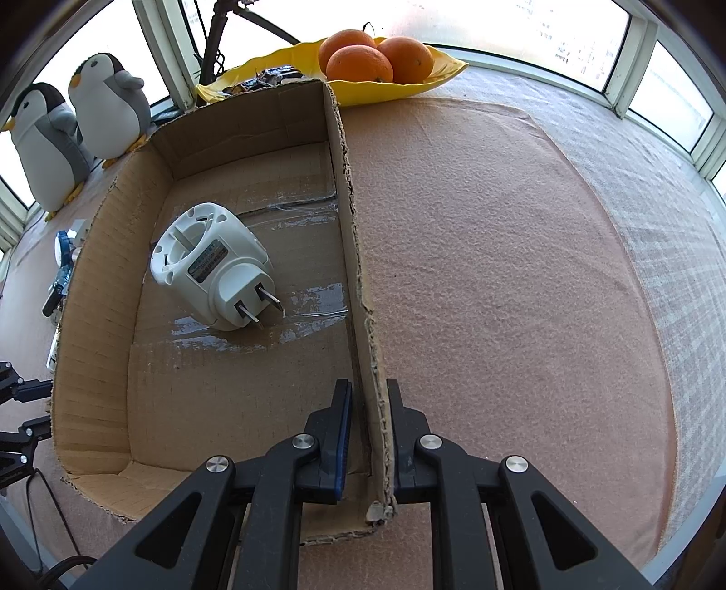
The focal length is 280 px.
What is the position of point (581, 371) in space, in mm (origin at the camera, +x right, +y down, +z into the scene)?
(134, 33, 129)

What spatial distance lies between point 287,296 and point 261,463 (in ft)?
0.312

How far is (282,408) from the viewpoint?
4.99 inches

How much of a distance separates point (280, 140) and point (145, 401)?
221 mm

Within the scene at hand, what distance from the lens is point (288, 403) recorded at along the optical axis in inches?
5.02

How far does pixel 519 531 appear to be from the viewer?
0.043 meters

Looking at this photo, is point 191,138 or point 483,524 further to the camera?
point 191,138

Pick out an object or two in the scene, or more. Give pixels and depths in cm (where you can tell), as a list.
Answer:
- yellow dish (435, 75)
- white plug adapter (213, 266): 10.9 cm
- cardboard box (358, 272)

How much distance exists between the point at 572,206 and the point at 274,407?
0.268 m

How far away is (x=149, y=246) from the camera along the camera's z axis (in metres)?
0.170

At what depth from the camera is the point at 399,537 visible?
105mm

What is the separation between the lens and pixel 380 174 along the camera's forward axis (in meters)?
0.186

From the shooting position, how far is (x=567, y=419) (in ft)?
0.394

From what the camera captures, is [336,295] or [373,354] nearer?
[373,354]

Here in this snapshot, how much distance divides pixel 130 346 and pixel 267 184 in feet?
0.502

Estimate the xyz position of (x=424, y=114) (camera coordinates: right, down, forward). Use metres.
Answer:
(0.063, -0.203, 0.222)

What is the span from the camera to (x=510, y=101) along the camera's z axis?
25.1cm

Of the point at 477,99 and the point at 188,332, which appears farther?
the point at 477,99
